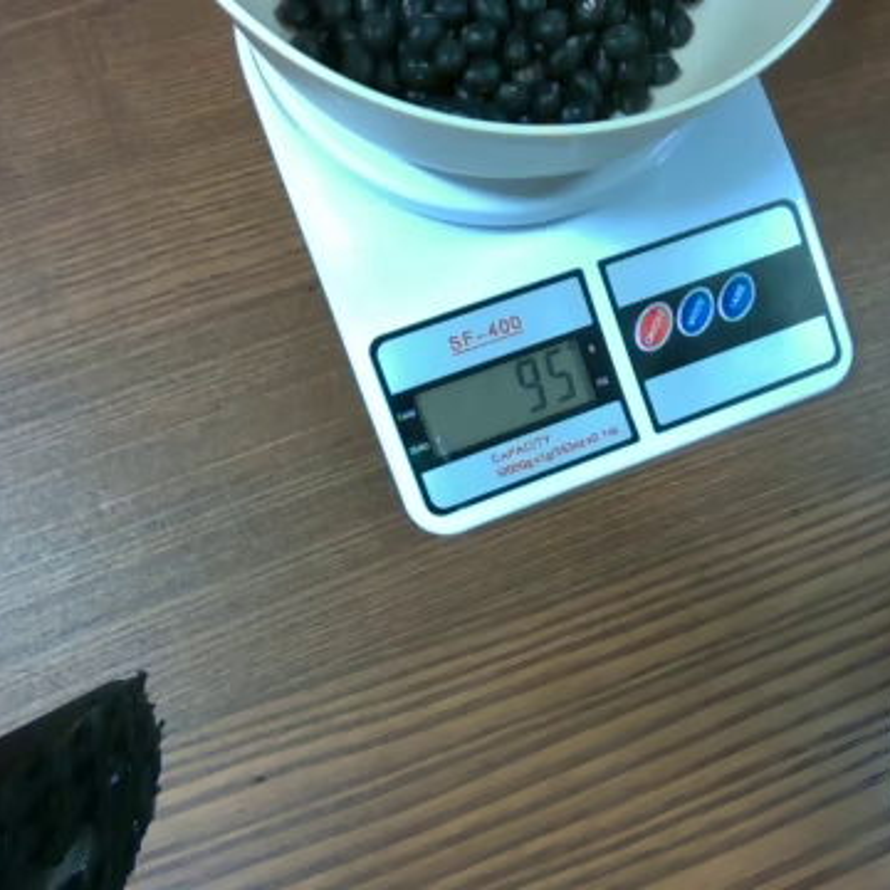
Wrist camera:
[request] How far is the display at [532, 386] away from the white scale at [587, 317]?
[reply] About 2.7 cm
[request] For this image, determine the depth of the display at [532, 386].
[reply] About 24.1 cm
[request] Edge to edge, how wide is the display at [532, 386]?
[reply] About 2.0 cm
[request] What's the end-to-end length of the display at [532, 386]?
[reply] About 5.1 cm
